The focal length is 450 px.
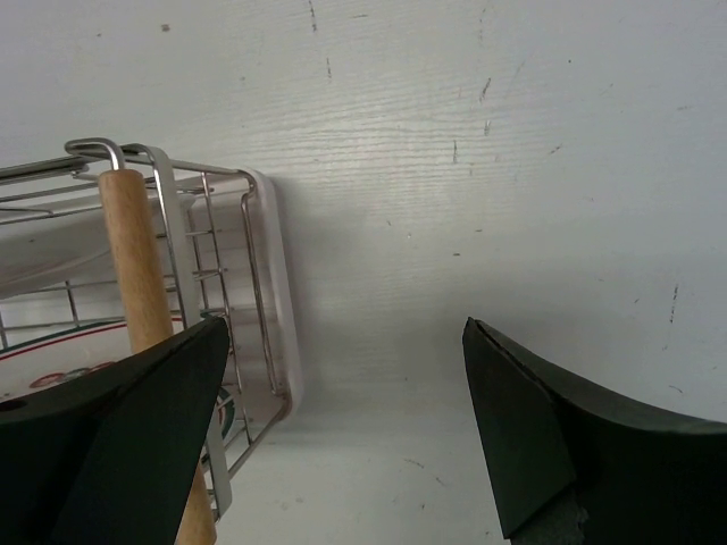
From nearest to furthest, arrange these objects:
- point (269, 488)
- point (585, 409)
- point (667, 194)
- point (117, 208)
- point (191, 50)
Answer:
point (585, 409), point (117, 208), point (667, 194), point (191, 50), point (269, 488)

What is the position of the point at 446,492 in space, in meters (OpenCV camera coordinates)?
(0.063, 0.162, 0.337)

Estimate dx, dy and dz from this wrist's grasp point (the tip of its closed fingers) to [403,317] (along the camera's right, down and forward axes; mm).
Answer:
(35, 11, 172)

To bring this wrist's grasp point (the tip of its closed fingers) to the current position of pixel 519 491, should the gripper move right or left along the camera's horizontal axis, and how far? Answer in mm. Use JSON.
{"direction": "right", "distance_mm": 41}

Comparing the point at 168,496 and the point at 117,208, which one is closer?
the point at 168,496

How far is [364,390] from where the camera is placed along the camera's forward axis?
33.6 cm

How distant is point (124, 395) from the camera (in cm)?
8.5

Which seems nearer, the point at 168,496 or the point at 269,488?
the point at 168,496

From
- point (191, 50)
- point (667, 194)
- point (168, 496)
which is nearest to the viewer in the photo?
point (168, 496)

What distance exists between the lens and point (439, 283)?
0.313 metres

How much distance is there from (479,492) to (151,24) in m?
0.423

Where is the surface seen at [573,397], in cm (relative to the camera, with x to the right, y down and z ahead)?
(3.9, 2.2, 8.3)

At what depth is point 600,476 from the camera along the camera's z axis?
0.217 ft

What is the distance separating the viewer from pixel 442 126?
0.297 meters

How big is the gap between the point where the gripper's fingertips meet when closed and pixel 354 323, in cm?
18.0

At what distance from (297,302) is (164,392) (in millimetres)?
234

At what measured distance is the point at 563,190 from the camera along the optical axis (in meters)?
0.289

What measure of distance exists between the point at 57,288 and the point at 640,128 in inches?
17.41

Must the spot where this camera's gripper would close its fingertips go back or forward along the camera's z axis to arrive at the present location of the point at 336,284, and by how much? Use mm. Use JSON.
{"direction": "forward", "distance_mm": 178}

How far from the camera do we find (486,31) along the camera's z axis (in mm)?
282

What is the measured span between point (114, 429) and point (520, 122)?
285mm

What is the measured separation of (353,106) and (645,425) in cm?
28.3

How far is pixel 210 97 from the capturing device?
12.70 inches

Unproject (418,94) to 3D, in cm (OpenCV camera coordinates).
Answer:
(3.6, -12.3, 29.6)

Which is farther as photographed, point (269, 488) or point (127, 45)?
point (269, 488)

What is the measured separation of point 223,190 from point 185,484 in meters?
0.248

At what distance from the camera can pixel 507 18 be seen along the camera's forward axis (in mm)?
279
